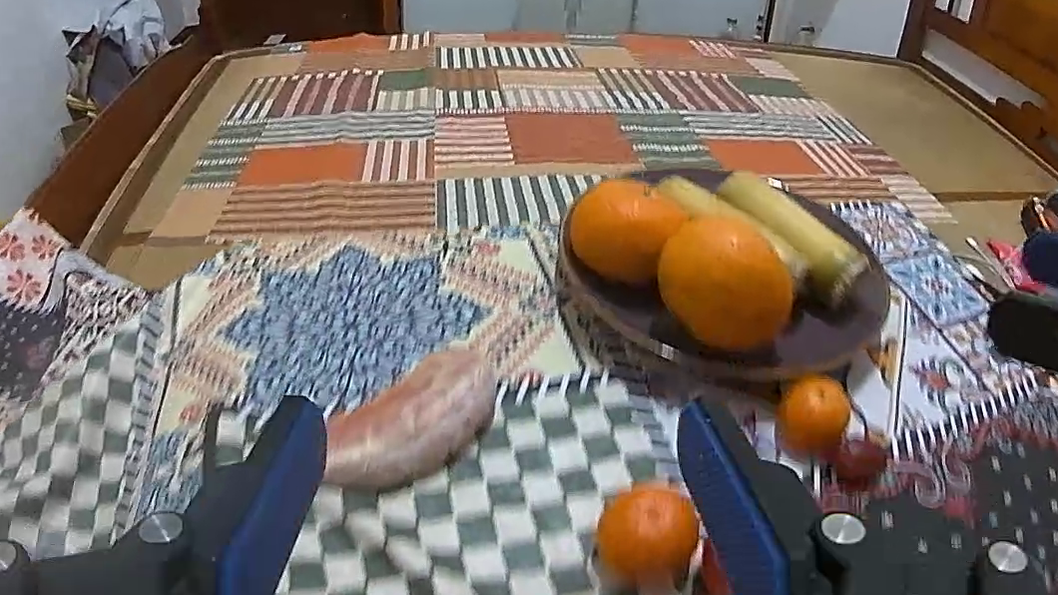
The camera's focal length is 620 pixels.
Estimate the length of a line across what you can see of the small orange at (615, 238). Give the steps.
Actual size ≈ 5.4 cm
Edges: (596, 273), (646, 185)
Apparent size = √((646 − 596)² + (273 − 185)²) = 101 px
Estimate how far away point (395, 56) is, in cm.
119.7
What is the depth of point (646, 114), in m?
1.004
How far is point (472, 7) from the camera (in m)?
2.089
